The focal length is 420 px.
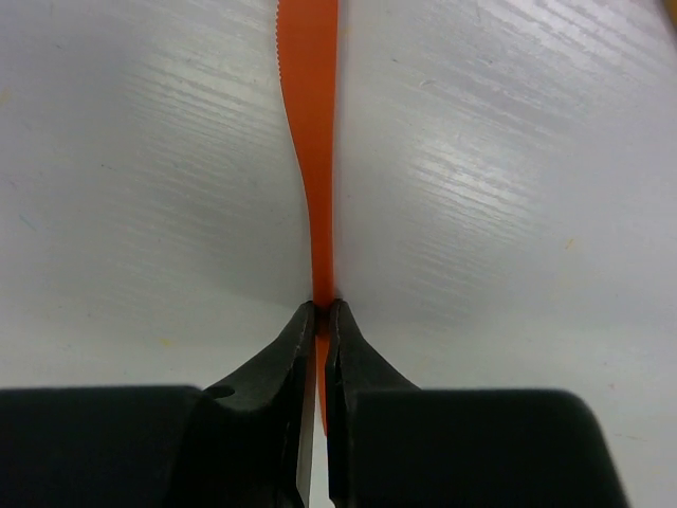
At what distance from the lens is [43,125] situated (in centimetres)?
11.4

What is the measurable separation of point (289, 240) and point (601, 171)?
0.305 ft

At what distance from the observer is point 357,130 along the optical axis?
4.40 inches

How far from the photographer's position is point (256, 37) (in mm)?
99

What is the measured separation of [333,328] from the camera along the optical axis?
116mm

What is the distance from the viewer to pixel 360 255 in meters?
0.136

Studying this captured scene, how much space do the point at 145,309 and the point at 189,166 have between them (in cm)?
6.4

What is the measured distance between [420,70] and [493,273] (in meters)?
0.070

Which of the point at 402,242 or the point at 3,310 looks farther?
the point at 3,310

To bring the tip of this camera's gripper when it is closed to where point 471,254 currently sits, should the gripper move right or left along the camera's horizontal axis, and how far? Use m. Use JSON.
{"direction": "right", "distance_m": 0.047}

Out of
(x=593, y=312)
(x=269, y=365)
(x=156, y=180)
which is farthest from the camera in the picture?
(x=593, y=312)

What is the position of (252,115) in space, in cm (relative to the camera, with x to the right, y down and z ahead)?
(-2.3, -3.7, 11.0)

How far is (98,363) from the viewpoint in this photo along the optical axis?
0.571ft

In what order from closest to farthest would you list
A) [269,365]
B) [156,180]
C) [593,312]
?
[269,365] → [156,180] → [593,312]

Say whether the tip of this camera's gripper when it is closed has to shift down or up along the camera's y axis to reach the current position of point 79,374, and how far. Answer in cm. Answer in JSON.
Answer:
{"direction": "down", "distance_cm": 3.1}

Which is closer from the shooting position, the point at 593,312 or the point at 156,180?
the point at 156,180

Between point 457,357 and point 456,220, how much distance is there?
0.206 feet

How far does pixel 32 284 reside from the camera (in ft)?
0.489

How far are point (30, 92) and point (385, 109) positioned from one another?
0.093m

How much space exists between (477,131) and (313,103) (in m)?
0.044

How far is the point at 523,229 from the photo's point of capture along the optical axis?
128mm

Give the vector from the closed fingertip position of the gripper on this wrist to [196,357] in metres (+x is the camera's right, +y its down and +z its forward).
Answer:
(-0.053, 0.021, 0.020)

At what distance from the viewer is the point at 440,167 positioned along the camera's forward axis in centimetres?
11.7

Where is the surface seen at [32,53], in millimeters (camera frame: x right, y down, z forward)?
(-77, -51, 103)

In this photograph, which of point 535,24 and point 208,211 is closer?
point 535,24

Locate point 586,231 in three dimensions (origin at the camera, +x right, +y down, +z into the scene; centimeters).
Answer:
(7.6, -0.8, 12.7)

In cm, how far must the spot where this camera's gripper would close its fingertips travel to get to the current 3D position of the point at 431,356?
4.7
